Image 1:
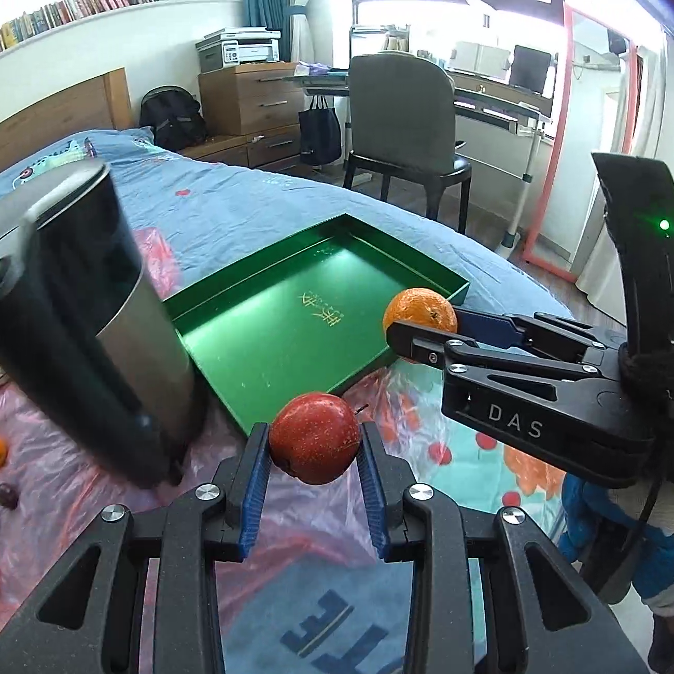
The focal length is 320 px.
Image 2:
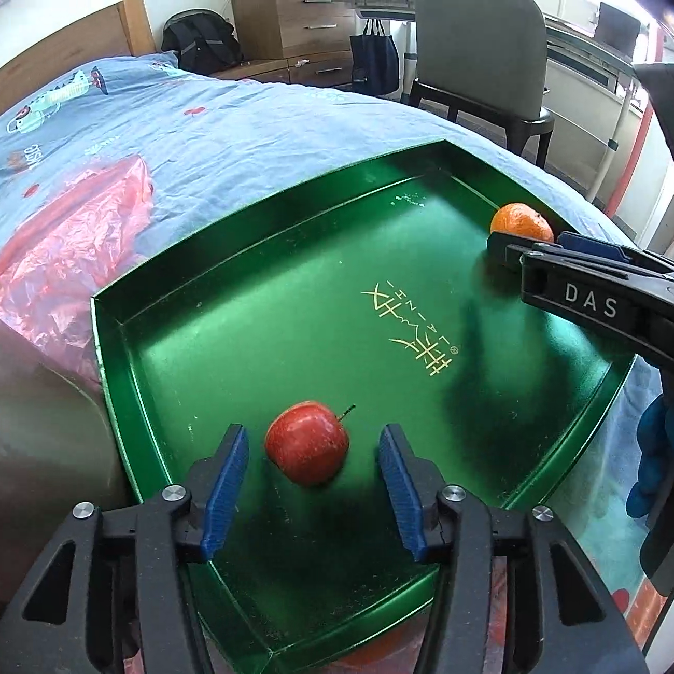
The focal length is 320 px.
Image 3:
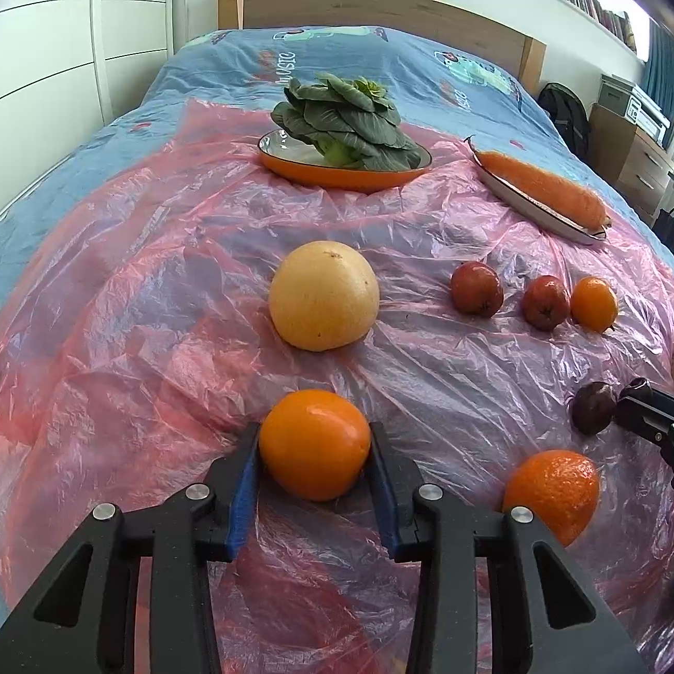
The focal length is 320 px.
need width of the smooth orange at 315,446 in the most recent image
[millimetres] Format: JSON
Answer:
{"estimate_mm": 36}
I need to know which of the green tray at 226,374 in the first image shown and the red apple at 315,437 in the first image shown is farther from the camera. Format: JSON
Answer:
{"estimate": "green tray"}
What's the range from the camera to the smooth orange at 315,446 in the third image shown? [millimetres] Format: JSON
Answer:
{"estimate_mm": 93}
